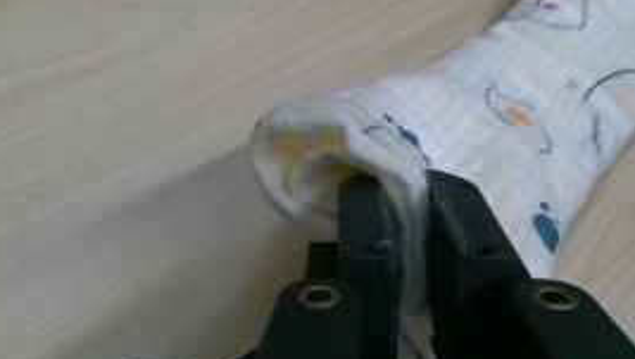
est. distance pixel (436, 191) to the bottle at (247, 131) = bottle not visible
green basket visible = 0
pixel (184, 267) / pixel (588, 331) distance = 0.11 m
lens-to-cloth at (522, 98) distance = 0.18 m
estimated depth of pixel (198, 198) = 0.15 m
